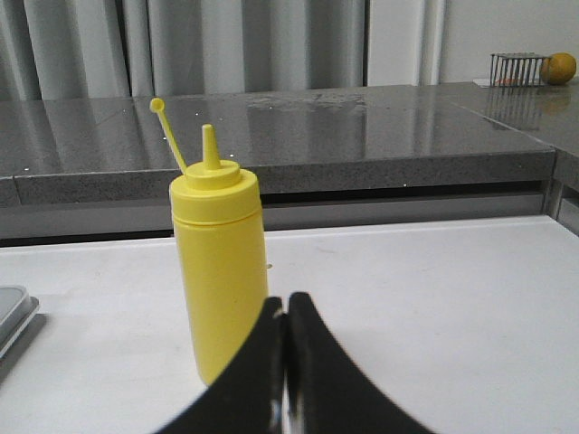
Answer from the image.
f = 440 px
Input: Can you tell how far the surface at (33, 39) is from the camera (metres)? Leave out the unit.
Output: 1.08
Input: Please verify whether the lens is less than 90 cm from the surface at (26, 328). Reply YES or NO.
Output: YES
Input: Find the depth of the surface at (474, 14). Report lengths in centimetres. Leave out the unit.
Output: 113
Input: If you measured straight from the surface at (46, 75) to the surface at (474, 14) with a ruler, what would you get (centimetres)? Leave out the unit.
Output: 108
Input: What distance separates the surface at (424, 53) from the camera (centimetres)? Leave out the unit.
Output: 115
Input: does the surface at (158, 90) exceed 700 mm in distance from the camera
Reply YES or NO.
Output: YES
